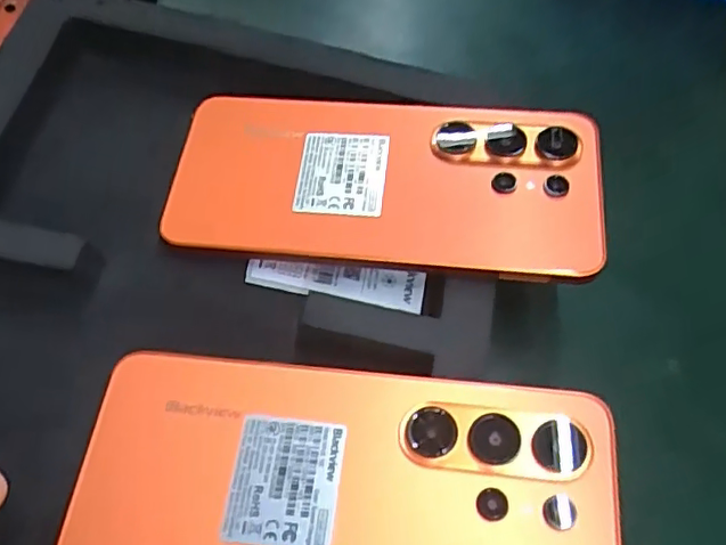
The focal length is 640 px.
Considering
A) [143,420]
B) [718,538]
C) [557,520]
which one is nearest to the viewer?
[557,520]

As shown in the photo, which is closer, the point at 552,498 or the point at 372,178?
the point at 552,498

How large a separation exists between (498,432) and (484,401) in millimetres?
11

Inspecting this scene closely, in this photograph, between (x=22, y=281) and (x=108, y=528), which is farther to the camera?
(x=22, y=281)

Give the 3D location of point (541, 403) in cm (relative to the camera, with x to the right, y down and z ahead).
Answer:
(5.8, 4.2, 20.8)

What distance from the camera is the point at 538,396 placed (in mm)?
210

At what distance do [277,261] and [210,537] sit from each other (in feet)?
0.348

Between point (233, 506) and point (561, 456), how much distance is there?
0.104 m

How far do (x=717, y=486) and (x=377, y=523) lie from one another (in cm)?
15.1

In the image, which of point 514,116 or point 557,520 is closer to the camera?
point 557,520

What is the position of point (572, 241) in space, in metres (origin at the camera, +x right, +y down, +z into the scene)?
(0.079, -0.012, 0.240)

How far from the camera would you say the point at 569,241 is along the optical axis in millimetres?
241

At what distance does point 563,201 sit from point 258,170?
12.3 cm

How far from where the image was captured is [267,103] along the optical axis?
278 mm

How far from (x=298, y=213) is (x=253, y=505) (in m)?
0.109

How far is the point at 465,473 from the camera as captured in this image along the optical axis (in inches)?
7.95

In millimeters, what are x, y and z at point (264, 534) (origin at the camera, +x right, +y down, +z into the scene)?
(-30, 81, 199)

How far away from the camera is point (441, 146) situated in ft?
0.849

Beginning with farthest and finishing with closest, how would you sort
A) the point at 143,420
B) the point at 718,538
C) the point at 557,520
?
the point at 718,538
the point at 143,420
the point at 557,520

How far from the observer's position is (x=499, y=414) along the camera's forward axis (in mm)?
208

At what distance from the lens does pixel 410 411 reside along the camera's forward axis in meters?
0.212

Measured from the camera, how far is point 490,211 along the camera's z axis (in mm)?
251

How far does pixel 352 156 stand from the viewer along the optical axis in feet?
0.860
